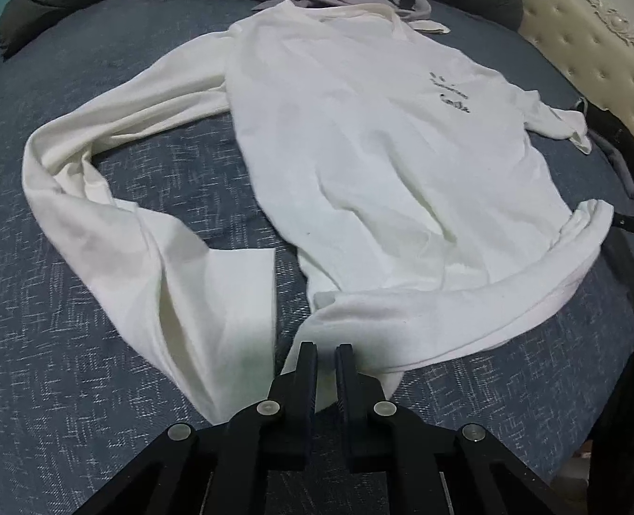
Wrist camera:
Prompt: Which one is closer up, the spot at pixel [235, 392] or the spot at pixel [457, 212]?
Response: The spot at pixel [235, 392].

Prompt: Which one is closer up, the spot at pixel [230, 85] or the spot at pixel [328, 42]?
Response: The spot at pixel [230, 85].

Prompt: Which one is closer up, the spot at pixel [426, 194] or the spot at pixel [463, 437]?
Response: The spot at pixel [463, 437].

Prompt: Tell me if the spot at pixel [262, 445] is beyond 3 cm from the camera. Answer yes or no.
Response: Yes.

